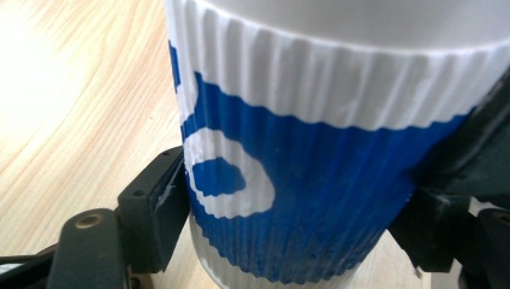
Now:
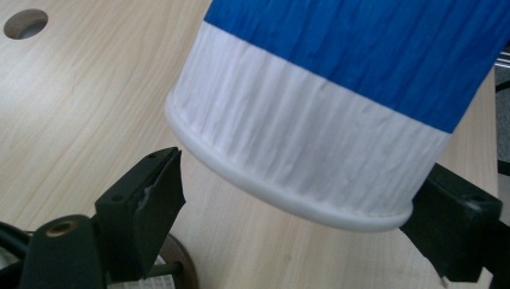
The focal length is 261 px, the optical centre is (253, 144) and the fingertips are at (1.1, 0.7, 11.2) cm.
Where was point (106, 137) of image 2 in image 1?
[61, 146]
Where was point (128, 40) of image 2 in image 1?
[89, 39]
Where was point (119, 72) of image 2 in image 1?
[79, 73]
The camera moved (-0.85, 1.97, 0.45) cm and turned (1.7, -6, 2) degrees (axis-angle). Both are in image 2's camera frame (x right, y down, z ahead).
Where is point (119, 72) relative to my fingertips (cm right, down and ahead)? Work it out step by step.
Same point in image 1: (79, 73)
Lens distortion: small
Corrected for the turn = (79, 73) rotated by (-1.7, 6, -2) degrees = (115, 91)
Disparity in y = 91 - 72 = 19 px
Pixels from centre = 91 - 144 = -53 px
Depth = (focal length * move down - pixels from centre * move ahead) / disparity = (261 * 1.97 - (-53) * 0.45) / 19 = (514.17 - (-23.85)) / 19 = 538.02 / 19 = 28.3 cm
Right of the camera ~ -14.7 cm
Down from the camera ~ -7.8 cm
Offset = (right, down, depth) - fingertips = (-14.7, -7.8, 28.3) - (1.1, 0.7, 11.2) = (-15.8, -8.5, 17.1) cm
Between the fingers? no
